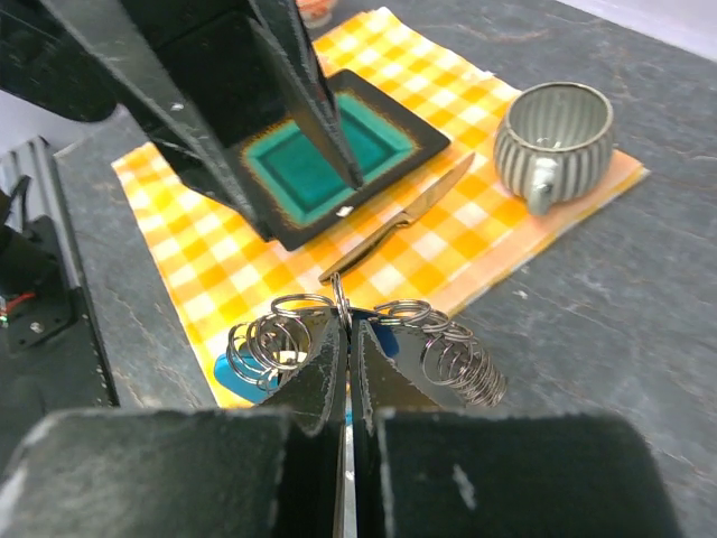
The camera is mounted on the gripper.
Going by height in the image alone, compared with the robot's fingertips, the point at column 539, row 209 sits higher.
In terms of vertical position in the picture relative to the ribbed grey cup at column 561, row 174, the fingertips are further down.
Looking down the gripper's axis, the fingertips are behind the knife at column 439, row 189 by 271 mm.
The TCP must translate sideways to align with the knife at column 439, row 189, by 89 mm to the right.
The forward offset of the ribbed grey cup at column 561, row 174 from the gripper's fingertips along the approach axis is 211 mm.
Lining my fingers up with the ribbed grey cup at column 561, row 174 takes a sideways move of 173 mm to the right.
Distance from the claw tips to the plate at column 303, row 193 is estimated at 347 mm.
